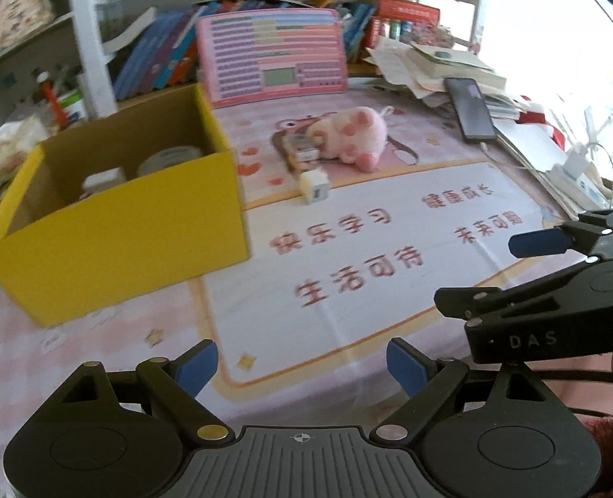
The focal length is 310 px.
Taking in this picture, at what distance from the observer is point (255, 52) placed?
544 mm

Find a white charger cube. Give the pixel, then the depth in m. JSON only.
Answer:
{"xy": [314, 186], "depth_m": 0.335}

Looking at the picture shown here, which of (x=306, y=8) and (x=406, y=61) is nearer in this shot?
(x=306, y=8)

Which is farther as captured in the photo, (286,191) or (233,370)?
(286,191)

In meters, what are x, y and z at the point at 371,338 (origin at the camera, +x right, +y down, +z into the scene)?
(0.054, 0.073, 0.238)

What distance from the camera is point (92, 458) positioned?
0.04 meters

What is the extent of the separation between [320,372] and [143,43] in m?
0.72

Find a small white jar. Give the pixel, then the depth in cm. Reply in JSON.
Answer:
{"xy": [106, 181], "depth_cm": 32.0}

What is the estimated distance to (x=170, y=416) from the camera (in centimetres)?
6.4

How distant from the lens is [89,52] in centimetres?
38.5

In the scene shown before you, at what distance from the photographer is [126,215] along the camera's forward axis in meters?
0.20

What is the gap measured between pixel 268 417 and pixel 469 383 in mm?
161

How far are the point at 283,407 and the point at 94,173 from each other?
384 millimetres

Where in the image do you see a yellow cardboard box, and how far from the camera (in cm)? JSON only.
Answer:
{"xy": [118, 241], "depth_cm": 20.7}

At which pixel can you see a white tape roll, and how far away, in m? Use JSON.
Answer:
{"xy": [171, 156], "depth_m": 0.357}

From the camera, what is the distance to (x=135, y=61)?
51.0 centimetres

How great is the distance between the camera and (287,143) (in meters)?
0.40

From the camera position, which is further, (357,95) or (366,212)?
(357,95)

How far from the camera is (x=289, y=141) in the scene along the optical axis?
15.54 inches

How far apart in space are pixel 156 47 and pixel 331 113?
0.42 m

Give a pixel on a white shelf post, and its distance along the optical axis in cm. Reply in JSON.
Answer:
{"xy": [91, 52], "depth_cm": 38.8}

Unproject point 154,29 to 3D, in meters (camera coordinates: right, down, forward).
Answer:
(-0.328, -0.488, 0.477)

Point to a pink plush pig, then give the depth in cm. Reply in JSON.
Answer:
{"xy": [352, 136], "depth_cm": 37.7}
